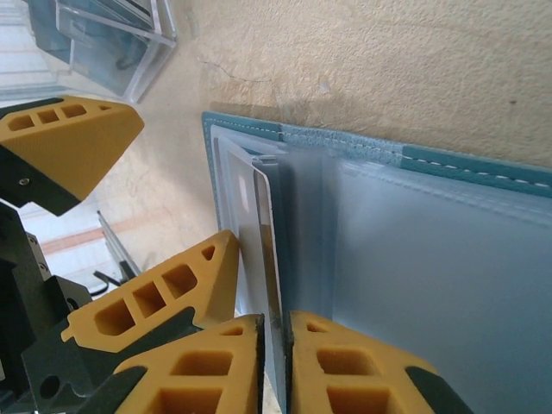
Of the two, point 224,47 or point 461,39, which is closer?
point 461,39

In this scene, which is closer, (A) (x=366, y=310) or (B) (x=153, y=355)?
(B) (x=153, y=355)

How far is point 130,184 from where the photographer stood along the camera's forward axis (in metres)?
0.346

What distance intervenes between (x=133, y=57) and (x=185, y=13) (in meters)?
0.052

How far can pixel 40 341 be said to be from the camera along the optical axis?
104mm

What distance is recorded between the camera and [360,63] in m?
0.081

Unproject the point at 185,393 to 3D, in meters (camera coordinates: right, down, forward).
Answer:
(-0.016, 0.033, 0.059)

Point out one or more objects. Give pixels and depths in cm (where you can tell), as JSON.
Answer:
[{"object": "card holder", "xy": [466, 165], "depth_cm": 6.6}, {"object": "clear plastic box", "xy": [113, 44]}, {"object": "thin credit card", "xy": [268, 234], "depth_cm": 10.3}]

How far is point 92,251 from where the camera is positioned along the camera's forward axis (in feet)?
2.441

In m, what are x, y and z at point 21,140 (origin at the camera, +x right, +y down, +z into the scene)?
(-0.118, -0.030, 0.157)

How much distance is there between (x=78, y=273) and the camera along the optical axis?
737mm

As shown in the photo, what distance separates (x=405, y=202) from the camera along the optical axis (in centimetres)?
7.9

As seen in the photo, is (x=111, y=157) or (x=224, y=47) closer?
(x=224, y=47)

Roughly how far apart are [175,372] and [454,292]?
6.2cm

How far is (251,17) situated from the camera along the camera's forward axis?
0.363 ft

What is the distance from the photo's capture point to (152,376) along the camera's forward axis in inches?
2.37

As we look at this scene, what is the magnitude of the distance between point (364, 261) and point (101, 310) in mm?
84

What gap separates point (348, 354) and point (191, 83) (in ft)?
0.458
